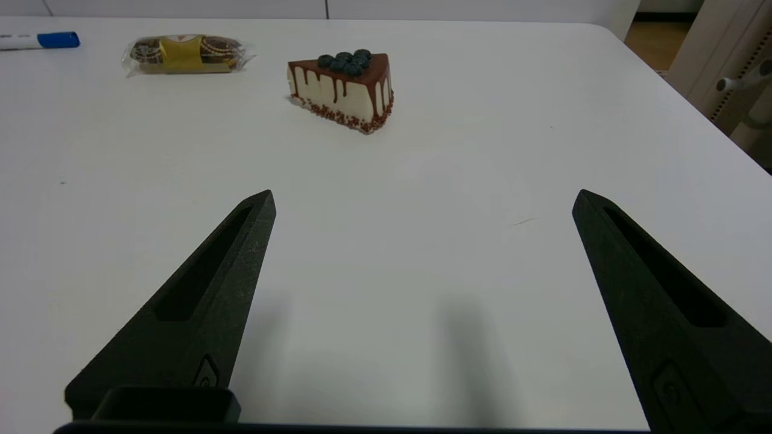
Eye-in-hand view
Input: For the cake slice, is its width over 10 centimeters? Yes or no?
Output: No.
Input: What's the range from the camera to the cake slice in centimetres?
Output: Roughly 32 centimeters.
